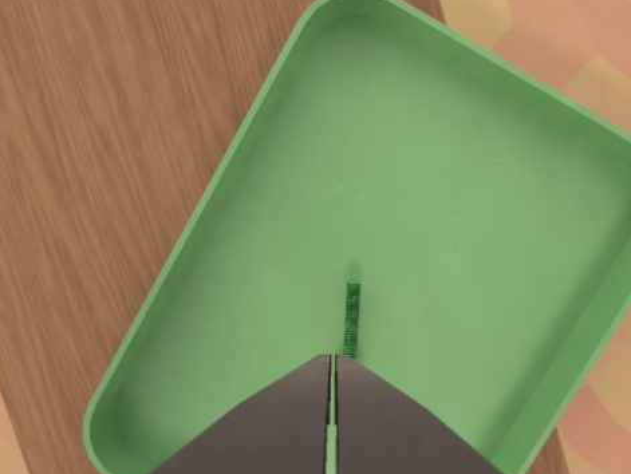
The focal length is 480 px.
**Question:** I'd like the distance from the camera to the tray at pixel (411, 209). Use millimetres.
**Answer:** 260 mm.

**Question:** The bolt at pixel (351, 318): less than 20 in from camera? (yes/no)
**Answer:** Yes.

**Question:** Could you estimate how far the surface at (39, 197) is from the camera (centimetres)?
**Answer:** 27.4 cm.

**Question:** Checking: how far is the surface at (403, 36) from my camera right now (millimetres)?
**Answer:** 253 mm.

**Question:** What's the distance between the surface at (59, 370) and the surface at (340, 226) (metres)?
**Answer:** 0.181 m.

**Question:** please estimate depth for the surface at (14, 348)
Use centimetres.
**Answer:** 28.2 cm.

